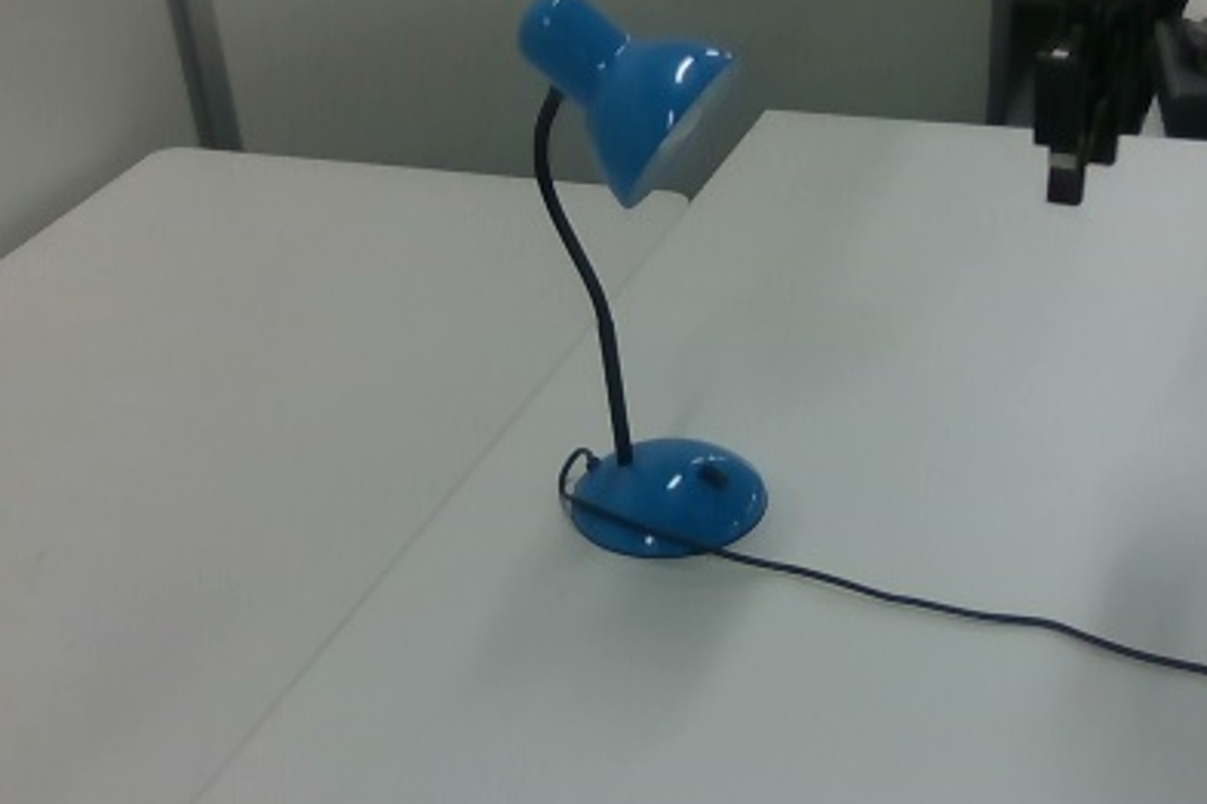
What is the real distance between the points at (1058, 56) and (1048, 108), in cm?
3.1
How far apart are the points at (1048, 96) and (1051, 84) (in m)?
0.008
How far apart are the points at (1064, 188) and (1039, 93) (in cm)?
7.1
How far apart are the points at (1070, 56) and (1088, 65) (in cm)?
3.2
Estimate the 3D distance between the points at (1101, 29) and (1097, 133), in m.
0.104
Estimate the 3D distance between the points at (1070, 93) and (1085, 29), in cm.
3.9
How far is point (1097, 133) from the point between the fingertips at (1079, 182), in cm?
3.7
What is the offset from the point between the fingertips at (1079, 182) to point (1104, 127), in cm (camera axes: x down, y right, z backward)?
-3.6, 1.6, -0.5
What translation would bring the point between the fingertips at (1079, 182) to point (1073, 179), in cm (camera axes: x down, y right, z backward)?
0.7, -1.3, 4.0
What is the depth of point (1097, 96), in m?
1.091
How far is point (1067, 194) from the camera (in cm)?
112.3
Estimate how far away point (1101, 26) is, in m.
1.074
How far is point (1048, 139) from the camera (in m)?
1.090
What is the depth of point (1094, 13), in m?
1.062
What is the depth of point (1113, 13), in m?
1.089
